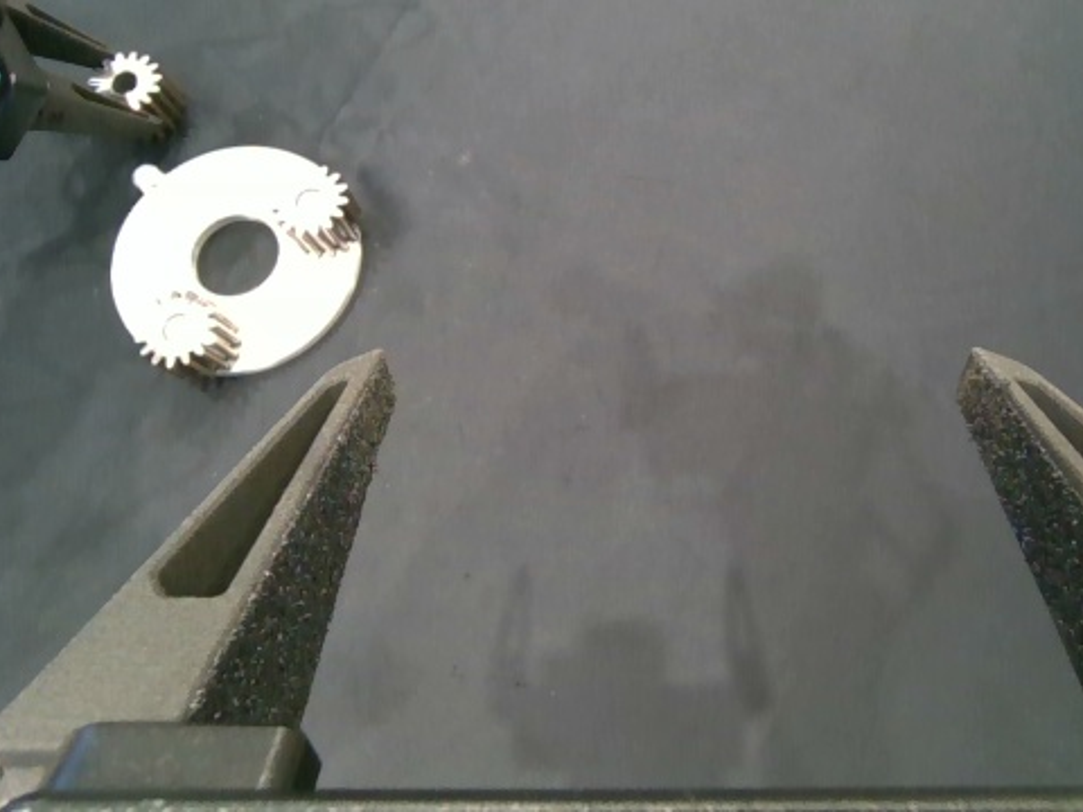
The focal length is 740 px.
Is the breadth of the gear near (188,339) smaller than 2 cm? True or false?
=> false
